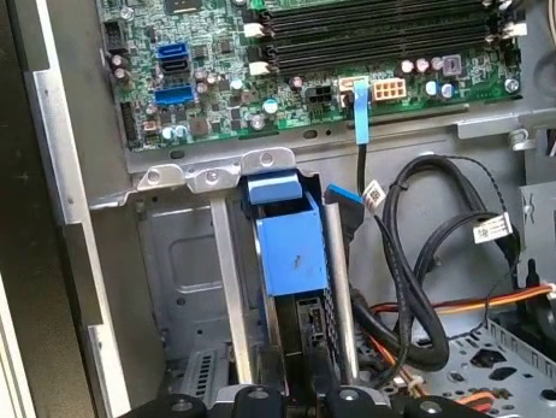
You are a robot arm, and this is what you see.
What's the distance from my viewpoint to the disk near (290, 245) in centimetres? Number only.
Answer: 15.8
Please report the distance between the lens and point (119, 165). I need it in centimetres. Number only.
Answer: 26.9
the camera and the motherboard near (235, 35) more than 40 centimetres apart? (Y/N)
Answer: N
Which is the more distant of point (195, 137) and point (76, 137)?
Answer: point (195, 137)
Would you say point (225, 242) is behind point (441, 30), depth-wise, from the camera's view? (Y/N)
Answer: N
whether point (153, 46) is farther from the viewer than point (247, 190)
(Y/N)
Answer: Y
